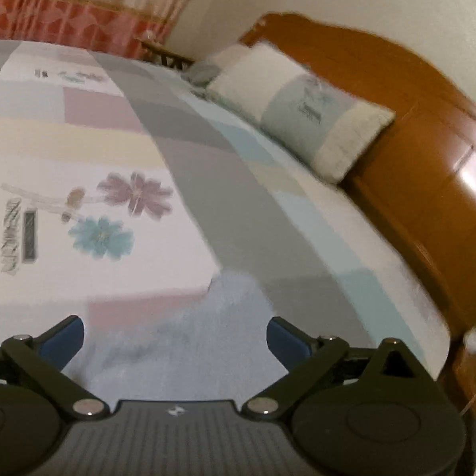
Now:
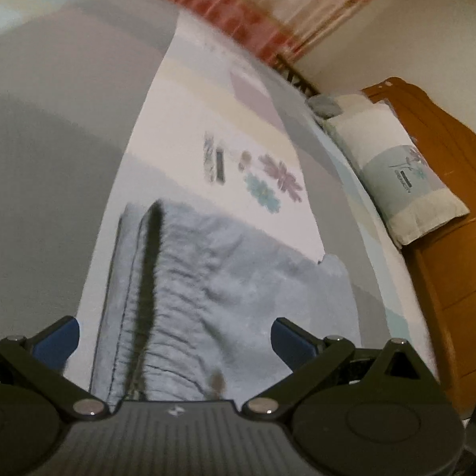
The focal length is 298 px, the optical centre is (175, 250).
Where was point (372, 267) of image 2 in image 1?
[303, 235]
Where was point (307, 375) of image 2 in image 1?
on the gripper
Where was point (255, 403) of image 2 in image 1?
on the gripper
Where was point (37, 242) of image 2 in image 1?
out of view
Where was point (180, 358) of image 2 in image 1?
out of view
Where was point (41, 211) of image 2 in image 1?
out of view
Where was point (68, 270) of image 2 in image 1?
out of view
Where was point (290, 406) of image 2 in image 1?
on the gripper
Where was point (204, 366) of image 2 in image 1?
out of view
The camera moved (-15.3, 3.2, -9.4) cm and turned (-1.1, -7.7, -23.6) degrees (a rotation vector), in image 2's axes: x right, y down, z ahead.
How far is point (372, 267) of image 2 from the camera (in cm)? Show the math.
Same point in image 1: (303, 235)
Lens distortion: too large to triangulate
Depth by eye ~ 56.0 cm
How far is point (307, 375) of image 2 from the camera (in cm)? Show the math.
Same point in image 1: it moves with the camera, so can't triangulate
Depth by eye ~ 7.2 cm
